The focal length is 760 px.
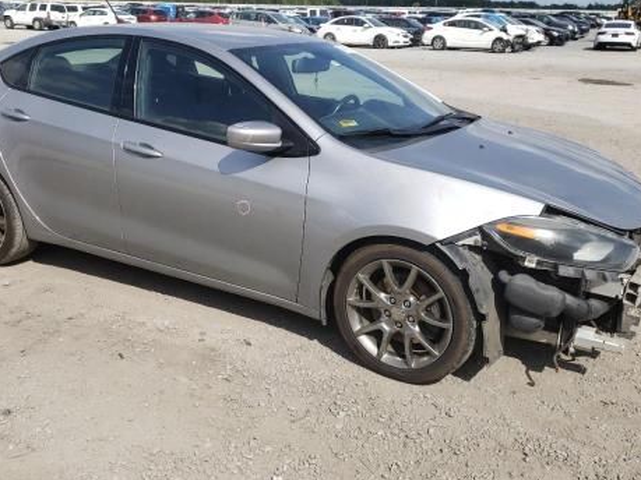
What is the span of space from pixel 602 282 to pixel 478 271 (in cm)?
55

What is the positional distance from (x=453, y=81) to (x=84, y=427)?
1758cm

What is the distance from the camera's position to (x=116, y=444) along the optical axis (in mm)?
3262

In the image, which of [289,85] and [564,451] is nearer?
[564,451]

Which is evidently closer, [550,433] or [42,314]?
[550,433]

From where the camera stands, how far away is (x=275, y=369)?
3915 mm

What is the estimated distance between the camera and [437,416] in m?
3.53

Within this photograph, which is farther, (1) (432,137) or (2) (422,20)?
(2) (422,20)

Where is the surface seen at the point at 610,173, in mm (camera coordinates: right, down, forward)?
(1641, -376, 4295)

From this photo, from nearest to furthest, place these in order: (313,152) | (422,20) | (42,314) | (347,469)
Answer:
(347,469) → (313,152) → (42,314) → (422,20)

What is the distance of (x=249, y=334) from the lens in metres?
4.27

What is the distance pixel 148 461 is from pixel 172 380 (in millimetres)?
681

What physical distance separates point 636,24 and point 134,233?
140 ft

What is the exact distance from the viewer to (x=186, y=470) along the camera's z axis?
10.2ft

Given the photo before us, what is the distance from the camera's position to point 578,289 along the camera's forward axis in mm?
3490

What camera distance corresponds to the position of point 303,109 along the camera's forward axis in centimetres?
395

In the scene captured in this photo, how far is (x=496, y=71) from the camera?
76.5 ft

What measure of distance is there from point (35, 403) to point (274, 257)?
4.42ft

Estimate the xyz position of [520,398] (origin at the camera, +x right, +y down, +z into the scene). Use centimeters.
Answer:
(96, 76, 370)

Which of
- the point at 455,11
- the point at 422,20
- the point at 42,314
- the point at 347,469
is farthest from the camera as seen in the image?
the point at 455,11

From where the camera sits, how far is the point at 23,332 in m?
4.25

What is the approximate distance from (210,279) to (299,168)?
899mm

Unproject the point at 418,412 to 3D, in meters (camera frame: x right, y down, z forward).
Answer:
(0.45, 0.80, 3.56)
